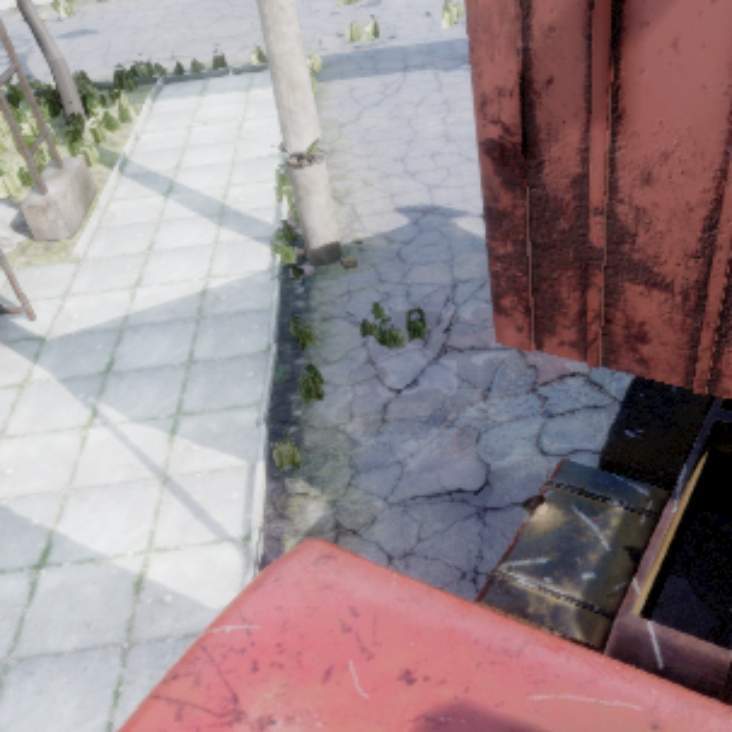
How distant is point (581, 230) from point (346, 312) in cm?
703

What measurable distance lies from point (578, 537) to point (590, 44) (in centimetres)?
318

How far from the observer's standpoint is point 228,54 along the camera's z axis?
19.9 metres

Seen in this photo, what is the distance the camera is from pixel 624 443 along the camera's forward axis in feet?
19.0

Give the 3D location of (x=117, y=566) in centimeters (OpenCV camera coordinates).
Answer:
(-229, 190, 733)

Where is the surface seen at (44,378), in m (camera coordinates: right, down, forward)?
(-3.88, 0.21, 10.00)

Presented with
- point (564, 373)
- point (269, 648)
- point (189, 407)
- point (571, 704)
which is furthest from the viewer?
point (189, 407)

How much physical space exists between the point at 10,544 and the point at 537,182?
6.67m

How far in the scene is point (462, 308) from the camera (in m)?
9.94

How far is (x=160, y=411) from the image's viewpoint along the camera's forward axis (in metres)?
9.12

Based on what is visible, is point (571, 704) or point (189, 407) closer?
point (571, 704)

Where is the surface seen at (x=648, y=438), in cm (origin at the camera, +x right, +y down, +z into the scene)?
(218, 57, 572)

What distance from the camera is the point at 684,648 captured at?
393 centimetres

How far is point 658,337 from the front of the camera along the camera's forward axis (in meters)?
3.29

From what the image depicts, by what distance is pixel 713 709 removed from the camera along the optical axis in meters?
1.70

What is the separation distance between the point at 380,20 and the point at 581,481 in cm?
1819

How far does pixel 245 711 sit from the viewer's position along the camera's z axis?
1.84 meters

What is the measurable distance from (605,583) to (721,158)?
111 inches

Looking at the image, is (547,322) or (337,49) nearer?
(547,322)

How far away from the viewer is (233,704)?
187 cm

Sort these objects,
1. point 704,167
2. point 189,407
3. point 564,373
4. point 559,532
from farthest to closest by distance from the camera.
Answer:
point 189,407
point 564,373
point 559,532
point 704,167

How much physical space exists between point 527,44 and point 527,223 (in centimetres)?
71

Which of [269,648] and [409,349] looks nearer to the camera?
[269,648]
